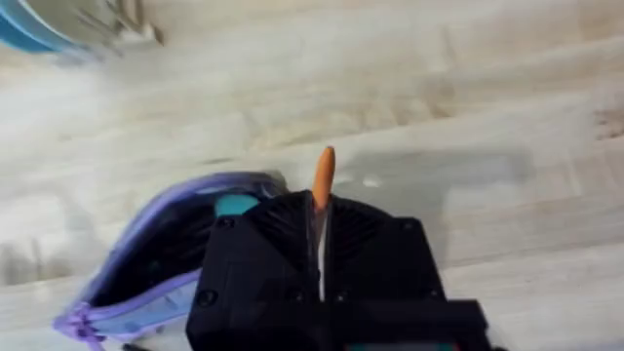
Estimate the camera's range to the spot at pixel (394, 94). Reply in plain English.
From the viewpoint of this photo, the spot at pixel (394, 94) is 35 cm away.
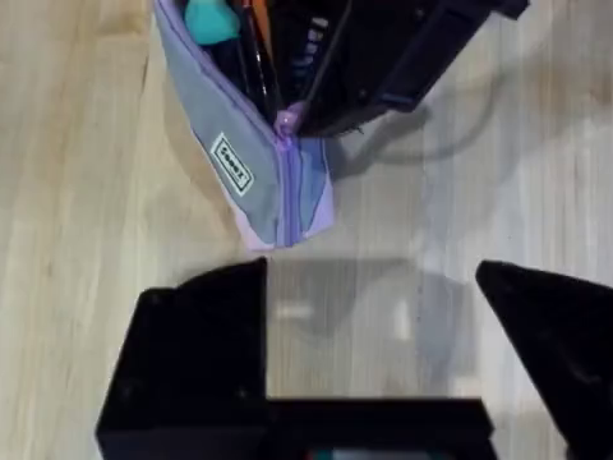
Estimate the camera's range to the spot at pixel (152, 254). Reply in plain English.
From the viewpoint of this photo, the spot at pixel (152, 254) is 35 cm away.
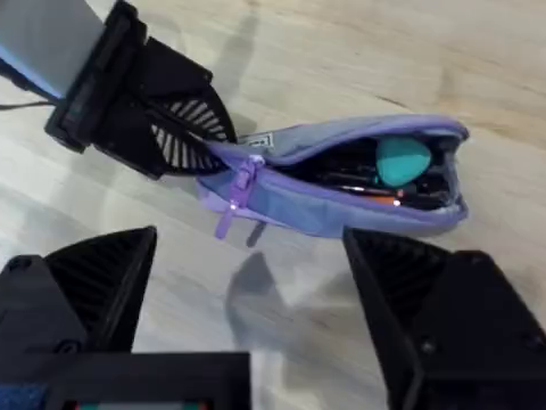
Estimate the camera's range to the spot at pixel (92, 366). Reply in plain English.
From the viewpoint of this photo, the spot at pixel (92, 366) is 10 cm away.
